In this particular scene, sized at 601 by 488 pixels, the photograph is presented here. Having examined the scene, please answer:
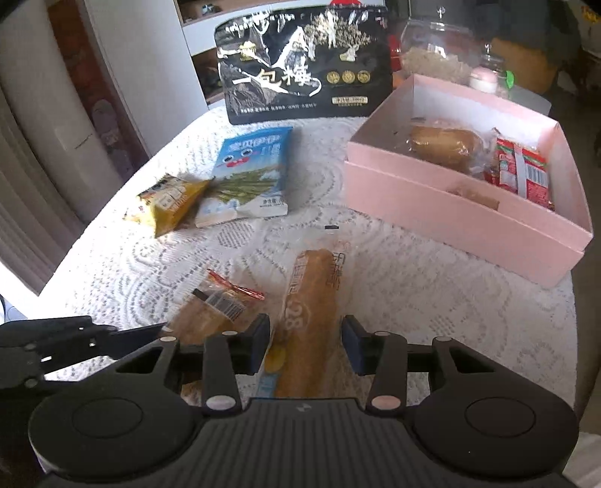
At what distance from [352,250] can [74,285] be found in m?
0.30

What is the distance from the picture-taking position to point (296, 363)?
0.12 m

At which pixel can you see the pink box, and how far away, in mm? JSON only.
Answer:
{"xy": [450, 222], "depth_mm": 185}

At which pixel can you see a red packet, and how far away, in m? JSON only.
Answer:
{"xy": [520, 172], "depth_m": 0.200}

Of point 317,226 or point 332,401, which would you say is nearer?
point 332,401

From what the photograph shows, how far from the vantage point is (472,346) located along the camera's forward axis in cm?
15.2

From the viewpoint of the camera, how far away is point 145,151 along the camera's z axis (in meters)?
1.38

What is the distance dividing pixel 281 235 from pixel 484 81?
55.4cm

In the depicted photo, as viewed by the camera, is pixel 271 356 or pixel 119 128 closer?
pixel 271 356

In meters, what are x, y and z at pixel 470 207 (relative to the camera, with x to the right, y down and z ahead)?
(0.114, -0.032, 0.166)

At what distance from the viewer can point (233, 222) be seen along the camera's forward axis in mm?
258

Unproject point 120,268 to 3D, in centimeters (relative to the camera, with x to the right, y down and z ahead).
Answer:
(-19.0, 1.5, 24.4)

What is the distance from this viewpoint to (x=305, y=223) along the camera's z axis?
0.790 ft

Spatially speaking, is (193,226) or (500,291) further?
(193,226)

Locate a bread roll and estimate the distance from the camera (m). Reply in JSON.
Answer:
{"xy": [443, 144], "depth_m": 0.227}

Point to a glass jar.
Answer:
[436, 45]

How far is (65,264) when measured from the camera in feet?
0.88

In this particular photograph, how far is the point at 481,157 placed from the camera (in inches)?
8.67

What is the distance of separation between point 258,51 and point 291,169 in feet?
0.63

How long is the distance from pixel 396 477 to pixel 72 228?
1418mm

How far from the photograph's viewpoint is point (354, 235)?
22.5 centimetres

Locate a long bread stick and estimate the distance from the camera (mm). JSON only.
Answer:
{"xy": [311, 285], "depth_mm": 158}

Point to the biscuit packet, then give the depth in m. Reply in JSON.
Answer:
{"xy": [214, 308], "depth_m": 0.174}
